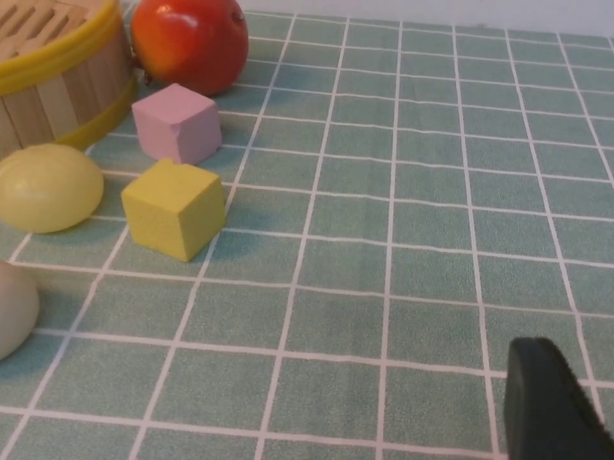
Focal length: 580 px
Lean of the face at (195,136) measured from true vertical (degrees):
1
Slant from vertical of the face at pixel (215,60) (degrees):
5
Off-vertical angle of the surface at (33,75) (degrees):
1
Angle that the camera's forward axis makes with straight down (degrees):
47
